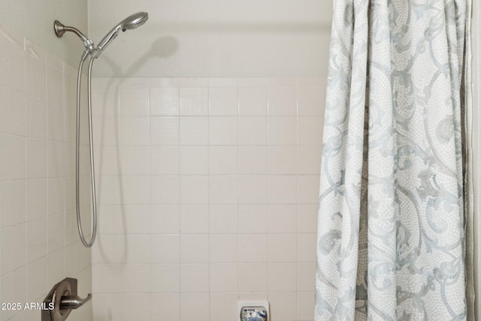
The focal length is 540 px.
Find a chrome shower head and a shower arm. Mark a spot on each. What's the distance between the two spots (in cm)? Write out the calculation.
Chrome shower head: pixel (123, 27), depth ≈ 167.0 cm
Shower arm: pixel (77, 31), depth ≈ 168.1 cm
Gap in the image plane ≈ 14.7 cm
Depth gap = 168.1 − 167.0 = 1.1 cm
Total distance = √(gap in the image plane² + depth gap²) = √(14.7² + 1.1²) = 14.7 cm
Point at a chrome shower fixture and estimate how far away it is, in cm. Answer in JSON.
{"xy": [92, 52], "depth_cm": 171.1}
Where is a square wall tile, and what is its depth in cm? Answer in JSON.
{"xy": [36, 77], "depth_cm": 153.8}
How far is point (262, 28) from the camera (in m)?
1.951
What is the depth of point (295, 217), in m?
1.949
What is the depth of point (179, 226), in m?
1.935
